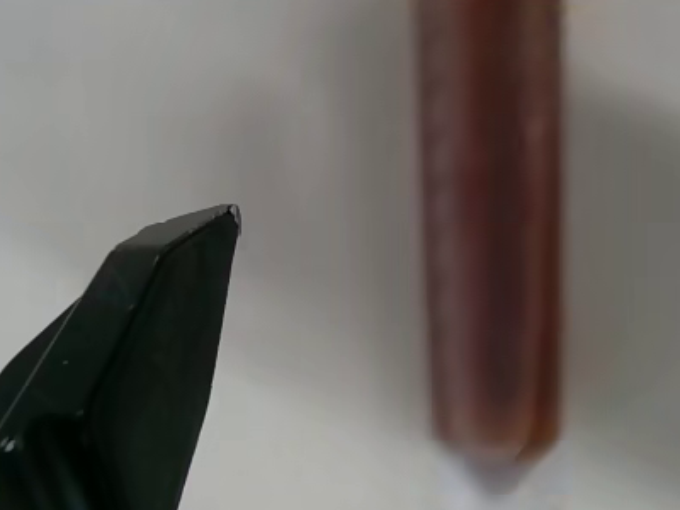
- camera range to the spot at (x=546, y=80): 11.2 cm
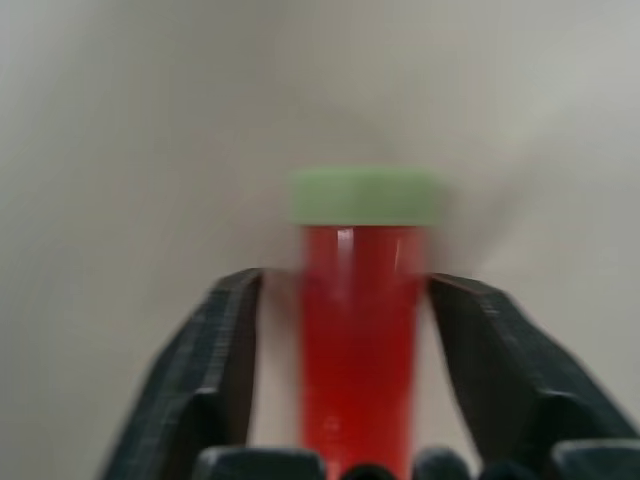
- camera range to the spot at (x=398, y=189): 8.9 cm
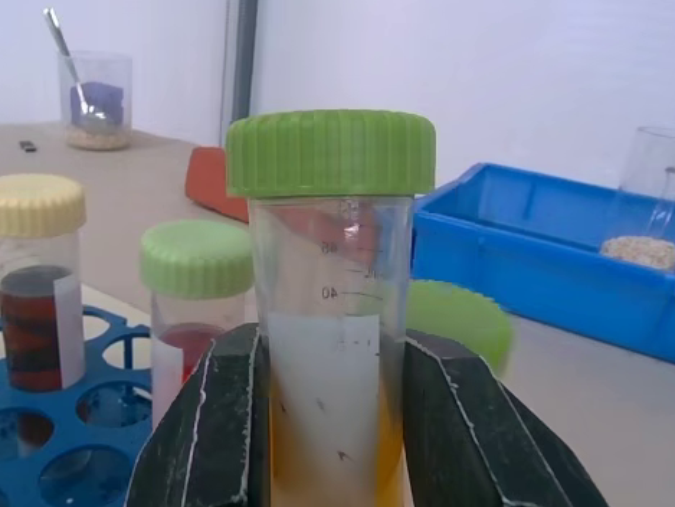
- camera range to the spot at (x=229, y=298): 15.6 cm
